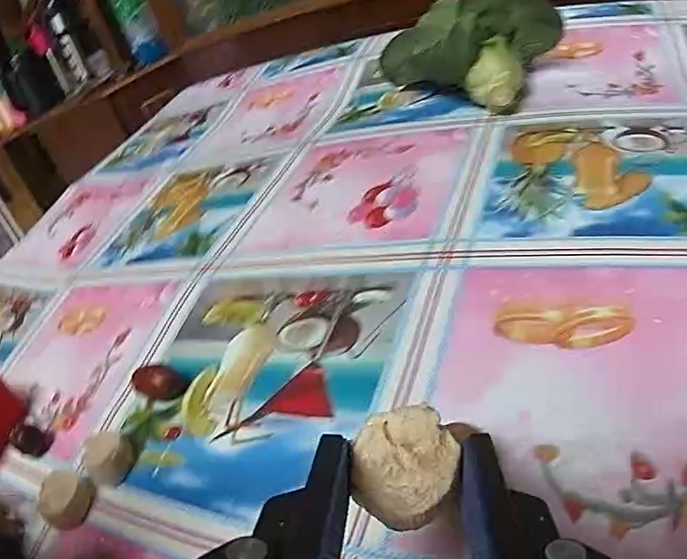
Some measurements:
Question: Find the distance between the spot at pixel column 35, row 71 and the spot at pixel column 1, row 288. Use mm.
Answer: 1412 mm.

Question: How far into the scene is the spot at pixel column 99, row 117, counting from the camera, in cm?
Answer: 137.9 cm.

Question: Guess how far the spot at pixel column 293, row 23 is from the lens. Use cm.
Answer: 117.6 cm.

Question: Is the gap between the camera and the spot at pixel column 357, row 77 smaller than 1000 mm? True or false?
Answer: True.

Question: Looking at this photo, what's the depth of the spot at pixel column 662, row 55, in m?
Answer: 0.324 m.

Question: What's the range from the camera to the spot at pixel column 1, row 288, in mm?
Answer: 396 mm.

